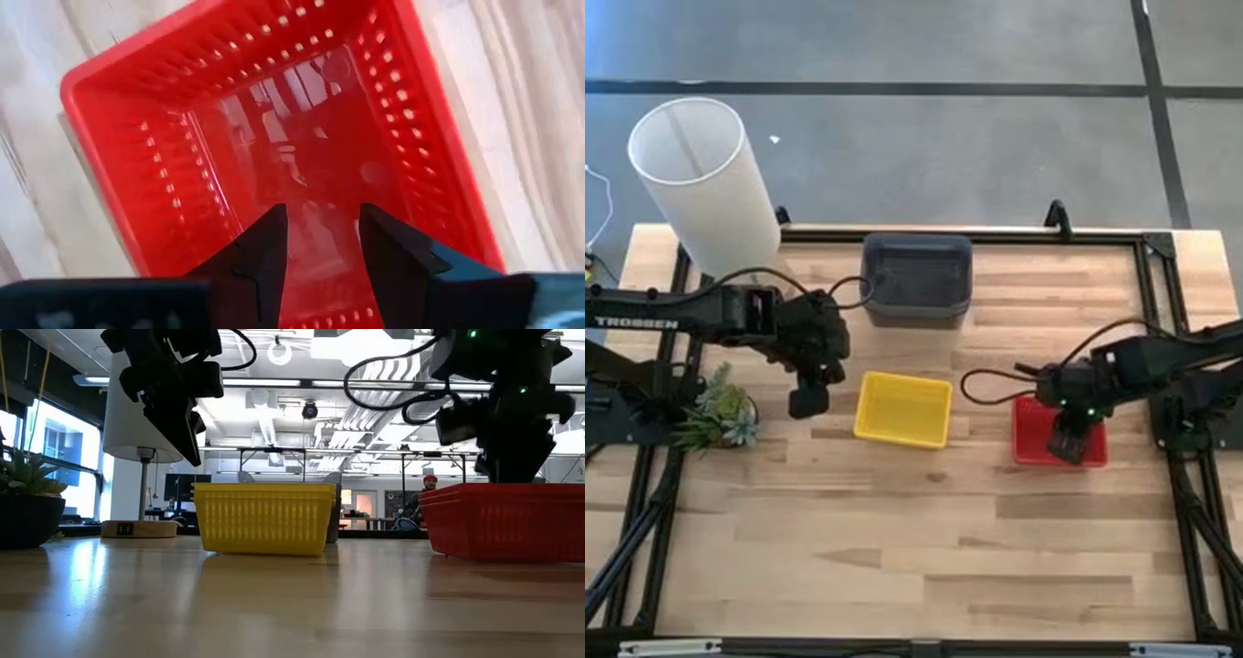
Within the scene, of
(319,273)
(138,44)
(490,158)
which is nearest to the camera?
(138,44)

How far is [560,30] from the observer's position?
0.442ft

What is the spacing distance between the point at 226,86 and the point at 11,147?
0.16 meters

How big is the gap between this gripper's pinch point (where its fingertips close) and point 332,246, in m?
0.06

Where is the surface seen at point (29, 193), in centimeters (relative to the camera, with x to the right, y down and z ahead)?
(-18.0, 1.9, 19.8)

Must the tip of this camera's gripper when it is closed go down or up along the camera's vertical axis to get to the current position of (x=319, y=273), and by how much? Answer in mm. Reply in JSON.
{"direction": "down", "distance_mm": 44}

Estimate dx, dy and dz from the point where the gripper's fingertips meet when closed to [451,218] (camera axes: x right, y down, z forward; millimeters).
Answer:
(46, 1, -2)

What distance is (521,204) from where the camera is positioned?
149mm

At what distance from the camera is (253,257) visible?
0.215ft

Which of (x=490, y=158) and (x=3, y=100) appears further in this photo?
(x=3, y=100)

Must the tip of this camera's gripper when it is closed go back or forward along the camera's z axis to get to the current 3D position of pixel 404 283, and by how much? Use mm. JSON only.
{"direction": "back", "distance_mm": 38}

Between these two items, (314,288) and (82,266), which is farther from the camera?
(82,266)

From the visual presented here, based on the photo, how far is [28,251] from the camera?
206 mm

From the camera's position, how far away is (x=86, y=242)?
0.644 feet

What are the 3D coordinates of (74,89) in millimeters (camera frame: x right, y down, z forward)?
(-78, -27, 103)

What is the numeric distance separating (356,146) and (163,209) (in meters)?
0.10

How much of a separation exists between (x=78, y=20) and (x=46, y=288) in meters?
0.20

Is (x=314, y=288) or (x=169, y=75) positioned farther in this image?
(x=314, y=288)

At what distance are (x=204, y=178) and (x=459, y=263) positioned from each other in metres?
0.13

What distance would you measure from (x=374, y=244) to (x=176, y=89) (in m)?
0.11

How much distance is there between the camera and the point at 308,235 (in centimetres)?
16.7

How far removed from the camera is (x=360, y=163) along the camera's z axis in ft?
0.51

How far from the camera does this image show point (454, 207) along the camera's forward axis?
104 mm

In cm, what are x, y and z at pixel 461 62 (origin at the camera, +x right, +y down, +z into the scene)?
(8.1, -5.0, 14.4)

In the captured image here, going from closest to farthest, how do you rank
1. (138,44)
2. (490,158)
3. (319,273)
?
(138,44)
(490,158)
(319,273)

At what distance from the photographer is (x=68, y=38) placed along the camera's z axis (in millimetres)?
177

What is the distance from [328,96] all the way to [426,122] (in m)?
0.06
